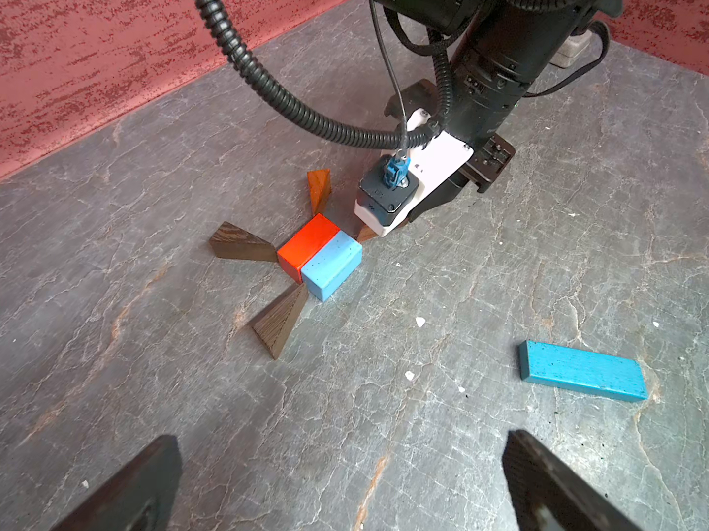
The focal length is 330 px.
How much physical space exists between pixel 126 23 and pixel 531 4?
483 mm

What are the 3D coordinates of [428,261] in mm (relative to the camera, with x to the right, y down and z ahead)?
(75, -4, 344)

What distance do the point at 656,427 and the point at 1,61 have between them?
720 millimetres

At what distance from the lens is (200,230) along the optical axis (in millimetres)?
357

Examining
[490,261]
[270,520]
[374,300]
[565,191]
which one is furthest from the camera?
[565,191]

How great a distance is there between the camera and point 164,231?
355mm

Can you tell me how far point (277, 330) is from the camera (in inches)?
10.76

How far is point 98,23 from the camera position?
394mm

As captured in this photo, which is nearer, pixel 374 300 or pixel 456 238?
pixel 374 300

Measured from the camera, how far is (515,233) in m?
0.36

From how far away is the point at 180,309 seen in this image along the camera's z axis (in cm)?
31.1

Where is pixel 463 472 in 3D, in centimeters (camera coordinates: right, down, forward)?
(8.1, 14.5, 25.4)

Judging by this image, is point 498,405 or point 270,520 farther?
point 498,405

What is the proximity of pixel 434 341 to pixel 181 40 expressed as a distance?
0.53 meters

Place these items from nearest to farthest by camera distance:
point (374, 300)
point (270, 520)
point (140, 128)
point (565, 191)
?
point (270, 520)
point (374, 300)
point (565, 191)
point (140, 128)

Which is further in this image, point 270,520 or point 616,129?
point 616,129

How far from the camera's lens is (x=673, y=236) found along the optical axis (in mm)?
367

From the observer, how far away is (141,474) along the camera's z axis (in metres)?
0.08

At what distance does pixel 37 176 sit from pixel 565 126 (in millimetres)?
680

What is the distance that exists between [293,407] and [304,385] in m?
0.02

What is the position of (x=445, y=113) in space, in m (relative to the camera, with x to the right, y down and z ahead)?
(0.064, -0.101, 0.237)

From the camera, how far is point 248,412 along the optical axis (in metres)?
0.27

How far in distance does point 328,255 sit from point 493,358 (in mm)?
170
